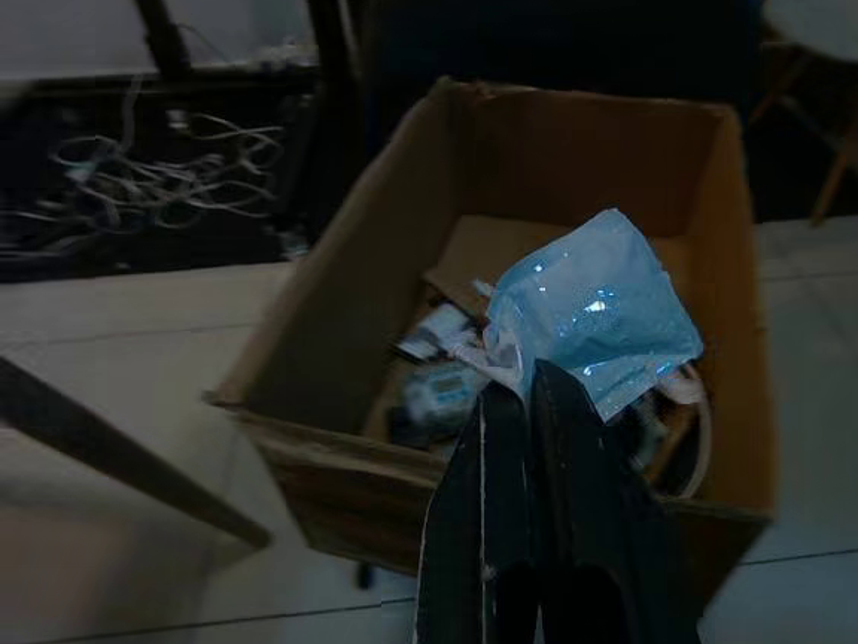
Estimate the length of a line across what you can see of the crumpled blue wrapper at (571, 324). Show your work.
Real size ≈ 4.1 cm
Edges: (524, 257), (627, 405)
Size in pixels = √((627 − 524)² + (405 − 257)²) = 180 px
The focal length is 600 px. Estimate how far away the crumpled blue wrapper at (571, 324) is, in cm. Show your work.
Depth = focal length × real size ÷ size in pixels = 600 × 4.1 ÷ 180 = 13.7 cm
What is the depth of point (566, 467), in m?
0.076
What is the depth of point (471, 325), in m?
0.587
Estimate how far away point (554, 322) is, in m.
0.124
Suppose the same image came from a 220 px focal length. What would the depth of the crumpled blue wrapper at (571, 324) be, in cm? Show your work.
Depth = focal length × real size ÷ size in pixels = 220 × 4.1 ÷ 180 = 5.0 cm
